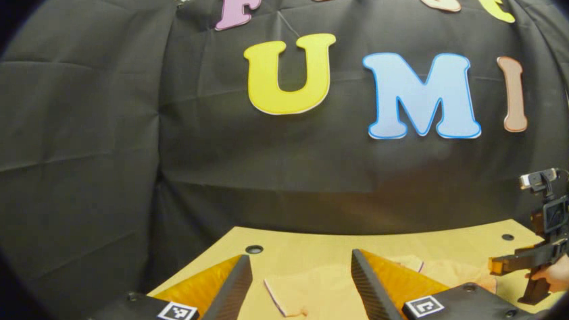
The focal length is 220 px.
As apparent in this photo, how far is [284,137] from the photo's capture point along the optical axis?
769 mm

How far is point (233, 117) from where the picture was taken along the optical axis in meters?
0.83

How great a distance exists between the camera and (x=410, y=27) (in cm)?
55.3

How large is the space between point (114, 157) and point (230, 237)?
0.66 m

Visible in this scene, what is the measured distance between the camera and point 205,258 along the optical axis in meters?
0.59

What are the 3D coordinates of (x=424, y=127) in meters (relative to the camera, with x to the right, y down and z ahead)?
(0.452, -0.120, 0.592)

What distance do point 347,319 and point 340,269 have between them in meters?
0.21

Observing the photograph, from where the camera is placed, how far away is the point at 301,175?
75.9 centimetres

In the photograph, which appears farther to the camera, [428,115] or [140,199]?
[140,199]

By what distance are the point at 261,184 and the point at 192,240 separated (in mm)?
555

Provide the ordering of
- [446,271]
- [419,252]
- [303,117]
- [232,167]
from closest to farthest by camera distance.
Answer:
1. [446,271]
2. [419,252]
3. [303,117]
4. [232,167]

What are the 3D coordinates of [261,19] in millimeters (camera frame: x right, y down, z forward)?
(-117, -723, 781)

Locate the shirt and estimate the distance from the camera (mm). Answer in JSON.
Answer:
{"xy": [324, 310], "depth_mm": 353}

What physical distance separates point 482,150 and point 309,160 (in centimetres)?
65.0

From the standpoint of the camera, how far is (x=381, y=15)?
58.3 cm

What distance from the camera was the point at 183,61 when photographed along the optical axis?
92.2cm

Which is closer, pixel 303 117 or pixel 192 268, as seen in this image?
pixel 192 268

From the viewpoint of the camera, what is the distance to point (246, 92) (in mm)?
813
